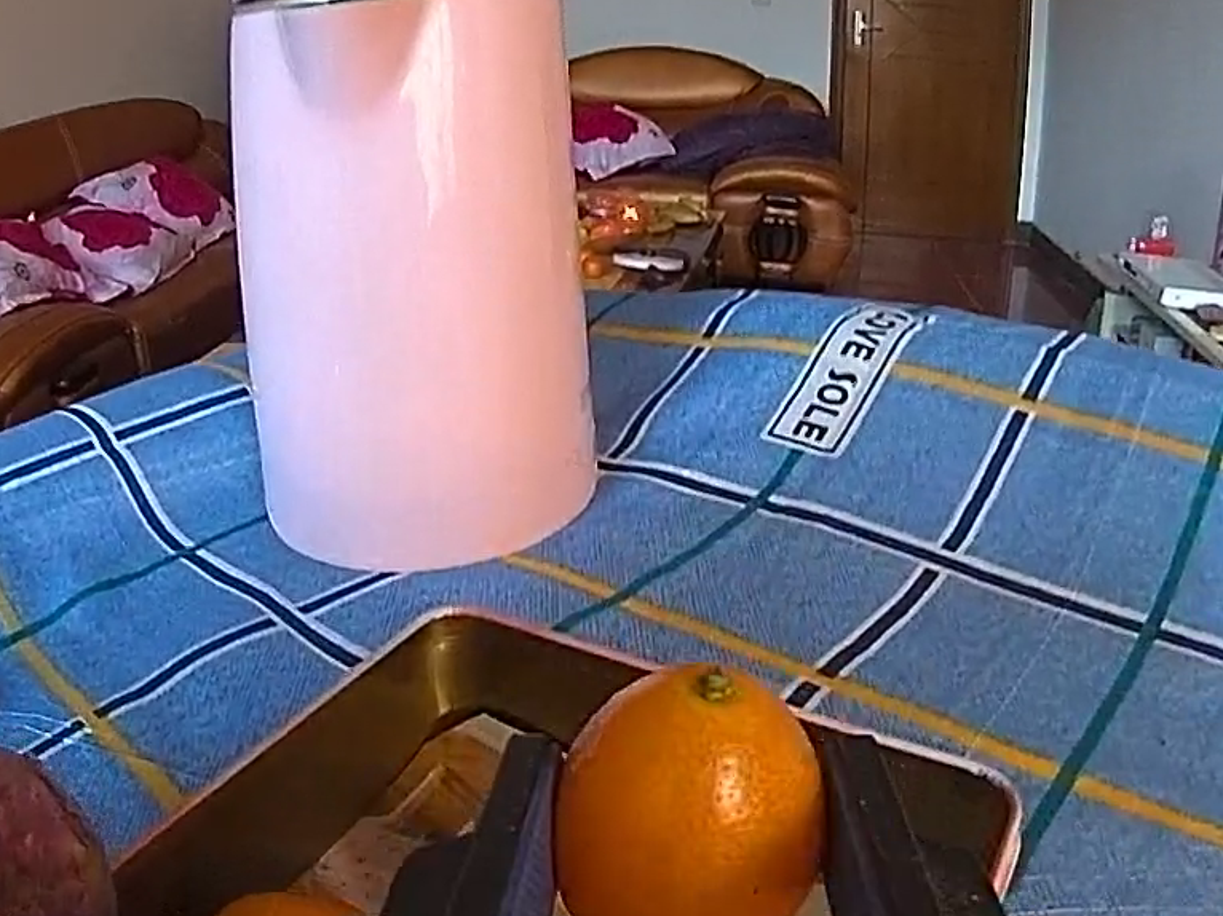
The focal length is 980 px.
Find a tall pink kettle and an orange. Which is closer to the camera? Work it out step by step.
Tall pink kettle: at (417, 351), depth ≈ 31.6 cm
Orange: at (692, 782), depth ≈ 10.2 cm
Compare the depths: 10.2 < 31.6
Answer: orange
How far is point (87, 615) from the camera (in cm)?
30.9
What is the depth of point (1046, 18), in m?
3.71
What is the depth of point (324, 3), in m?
0.26
